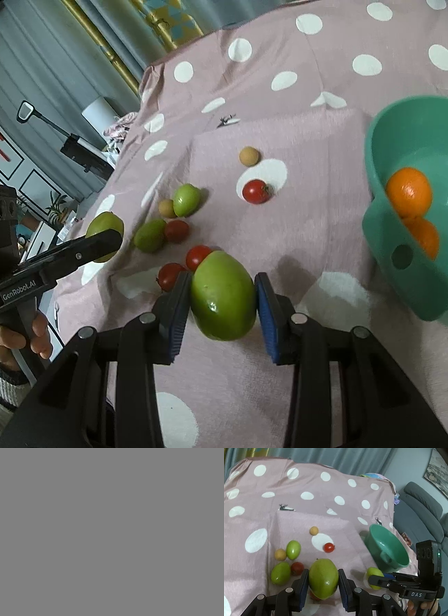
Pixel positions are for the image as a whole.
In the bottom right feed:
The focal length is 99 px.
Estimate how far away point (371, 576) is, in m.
0.155
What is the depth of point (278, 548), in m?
0.218
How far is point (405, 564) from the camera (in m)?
0.264
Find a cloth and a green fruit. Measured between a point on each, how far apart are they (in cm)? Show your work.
Cloth: pixel (244, 568), depth: about 14.8 cm
Green fruit: pixel (323, 579), depth: about 9.3 cm
Offset across the image: about 15.9 cm
Depth offset = 14.8 - 9.3 = 5.5 cm
Total distance = sqrt(offset across the image^2 + depth offset^2) = sqrt(15.9^2 + 5.5^2) = 16.8 cm
